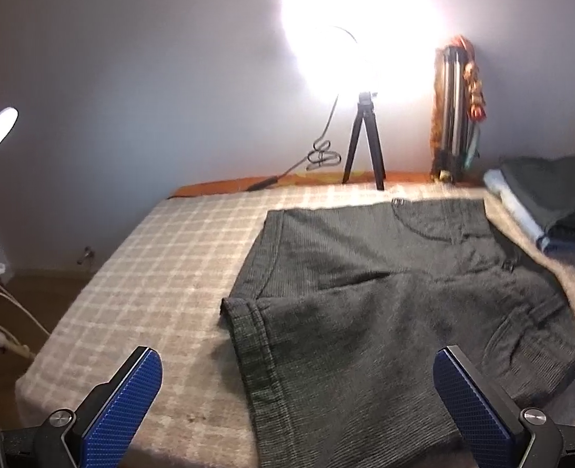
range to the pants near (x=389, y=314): 12.1 inches
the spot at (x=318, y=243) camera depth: 17.9 inches
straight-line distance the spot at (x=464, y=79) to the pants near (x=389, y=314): 20.0 inches
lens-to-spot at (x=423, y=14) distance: 19.8 inches
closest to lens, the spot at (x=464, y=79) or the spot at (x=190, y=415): the spot at (x=190, y=415)
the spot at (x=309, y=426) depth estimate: 9.4 inches
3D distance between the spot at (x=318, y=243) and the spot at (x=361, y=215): 4.2 inches
